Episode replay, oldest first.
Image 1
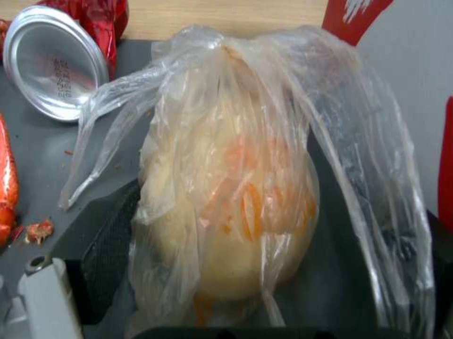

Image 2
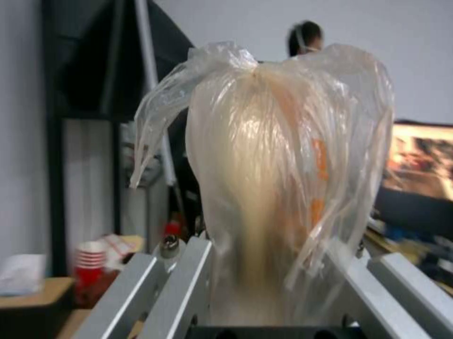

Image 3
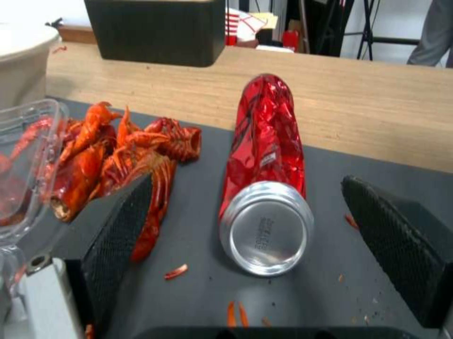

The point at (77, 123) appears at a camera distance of 21.2 centimeters.
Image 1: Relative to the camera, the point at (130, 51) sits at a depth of 23.8 centimeters.
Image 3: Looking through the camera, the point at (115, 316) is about 13.7 centimeters away.
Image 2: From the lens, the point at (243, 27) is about 230.7 centimeters away.
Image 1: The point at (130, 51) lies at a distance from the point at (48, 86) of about 11.2 centimeters.
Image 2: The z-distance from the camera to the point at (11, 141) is 63.8 centimeters.
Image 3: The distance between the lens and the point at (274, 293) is 14.3 centimeters.
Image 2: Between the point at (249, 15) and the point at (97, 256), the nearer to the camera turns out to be the point at (97, 256).
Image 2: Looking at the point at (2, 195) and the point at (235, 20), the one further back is the point at (235, 20).
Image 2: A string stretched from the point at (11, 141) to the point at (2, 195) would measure 11.5 centimeters.
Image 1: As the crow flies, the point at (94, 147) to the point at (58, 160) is 2.1 centimeters.
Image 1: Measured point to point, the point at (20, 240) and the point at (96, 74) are 8.1 centimeters apart.
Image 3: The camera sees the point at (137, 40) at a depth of 38.9 centimeters.
